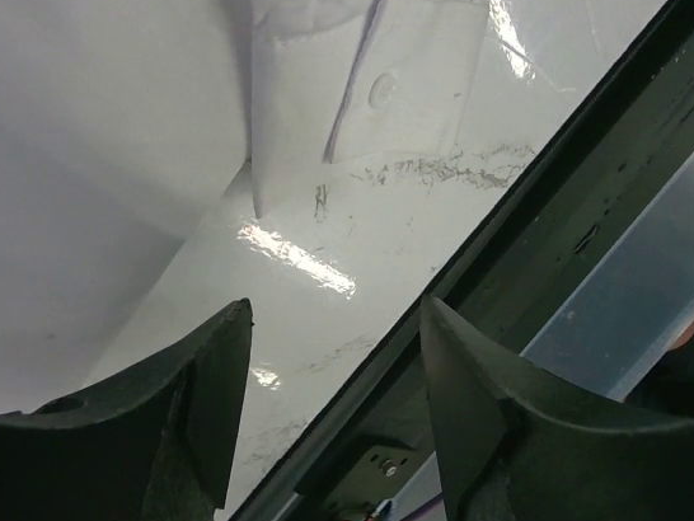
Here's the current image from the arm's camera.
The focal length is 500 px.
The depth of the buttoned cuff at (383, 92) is 15.5 cm.
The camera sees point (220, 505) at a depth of 11.3 cm.
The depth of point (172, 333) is 17.5 cm.
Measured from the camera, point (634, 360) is 60.8 cm away.
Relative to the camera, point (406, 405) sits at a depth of 31.4 cm.
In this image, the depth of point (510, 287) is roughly 30.6 cm.
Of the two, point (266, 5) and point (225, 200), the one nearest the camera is point (266, 5).
